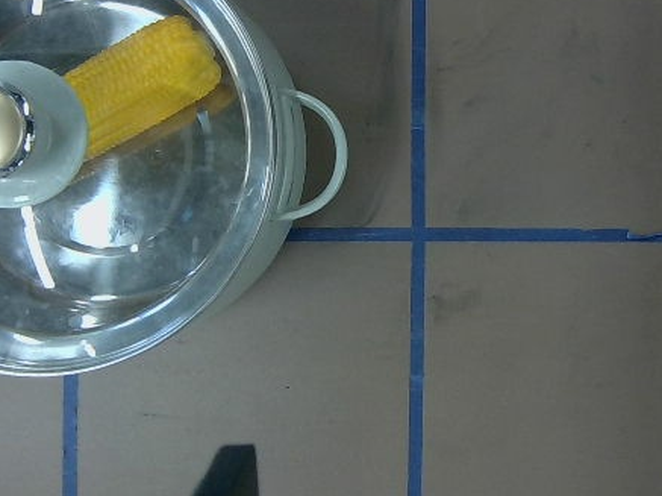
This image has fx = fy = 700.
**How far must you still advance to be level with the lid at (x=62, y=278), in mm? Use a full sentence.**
In the pointing direction, the distance still to close between the jaws and the lid at (x=62, y=278) is 273 mm.

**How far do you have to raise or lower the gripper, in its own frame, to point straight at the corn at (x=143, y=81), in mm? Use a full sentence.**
The up/down move of the end effector in its own frame that lines it up with the corn at (x=143, y=81) is 101 mm up.

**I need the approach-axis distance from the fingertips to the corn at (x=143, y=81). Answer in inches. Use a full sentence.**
In the gripper's forward direction, the gap from the tips to the corn at (x=143, y=81) measures 10.0 in.

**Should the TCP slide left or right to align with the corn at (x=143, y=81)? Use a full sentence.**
Aligning the TCP with the corn at (x=143, y=81) requires a shift to the left.

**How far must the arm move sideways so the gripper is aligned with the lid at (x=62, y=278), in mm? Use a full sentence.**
The horizontal offset in the image from the tool tip to the lid at (x=62, y=278) is 230 mm to the left.

